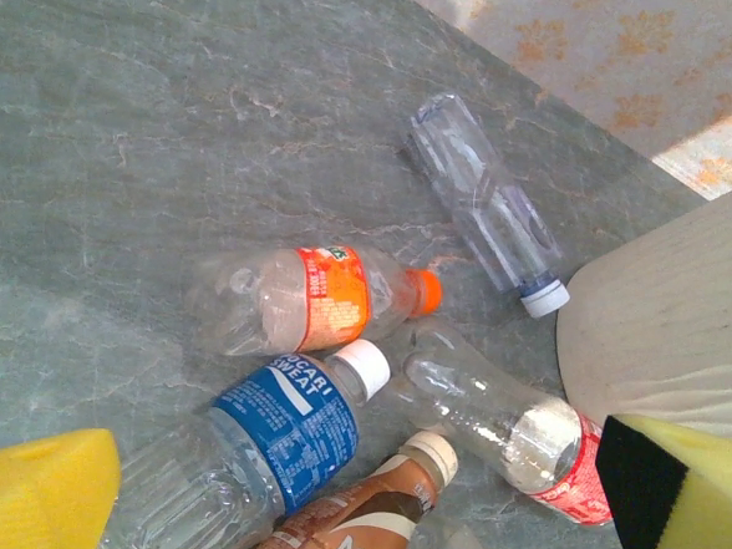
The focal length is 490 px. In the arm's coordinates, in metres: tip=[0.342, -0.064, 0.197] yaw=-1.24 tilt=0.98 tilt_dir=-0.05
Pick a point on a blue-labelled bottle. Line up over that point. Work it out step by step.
Blue-labelled bottle: at (288, 427)
Spot straight below the gripper: (202, 464)
Gap right in the image ≈ 0.033 m
Gap up in the image ≈ 0.015 m
Image right, in the arm's axes = (cos(yaw), sin(yaw)) = (cos(-1.24), sin(-1.24)) = (0.325, -0.946)
Image up, in the arm's axes = (-sin(yaw), cos(yaw)) = (0.946, 0.325)
Move = gap right * image right + gap up * image up = 0.033 * (0.325, -0.946) + 0.015 * (0.946, 0.325) = (0.025, -0.026) m
Goal = tip + move = (0.342, -0.064) + (0.025, -0.026) = (0.367, -0.090) m
Distance to move = sqrt(0.025^2 + (-0.026)^2) = 0.036 m
Already lined up (within 0.02 m)? 0.036 >= 0.02, so no
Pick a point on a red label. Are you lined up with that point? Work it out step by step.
Red label: at (578, 488)
Spot straight below the gripper: (202, 464)
Gap right in the image ≈ 0.217 m
Gap up in the image ≈ -0.010 m
Image right, in the arm's axes = (cos(yaw), sin(yaw)) = (cos(-1.24), sin(-1.24)) = (0.325, -0.946)
Image up, in the arm's axes = (-sin(yaw), cos(yaw)) = (0.946, 0.325)
Move = gap right * image right + gap up * image up = 0.217 * (0.325, -0.946) + (-0.010) * (0.946, 0.325) = (0.061, -0.209) m
Goal = tip + move = (0.342, -0.064) + (0.061, -0.209) = (0.403, -0.273) m
Distance to move = sqrt(0.061^2 + (-0.209)^2) = 0.218 m
Lined up (within 0.02 m)? 0.218 >= 0.02, so no
